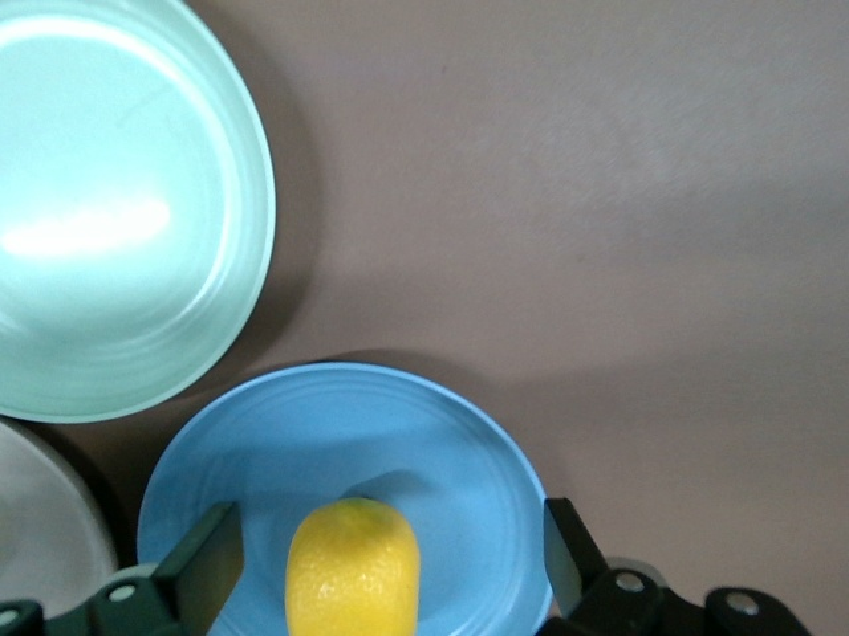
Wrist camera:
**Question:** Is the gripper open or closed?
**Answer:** Open

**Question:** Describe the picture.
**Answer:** A gripper is over a blue plate holding a yellow lemon, with a mint-green plate and part of a whitish-grey plate nearby on a plain surface.

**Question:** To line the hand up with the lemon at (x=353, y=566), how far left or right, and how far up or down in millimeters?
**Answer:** Left by 18 millimetres / down by 42 millimetres

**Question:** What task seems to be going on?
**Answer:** Picking up or placing a lemon

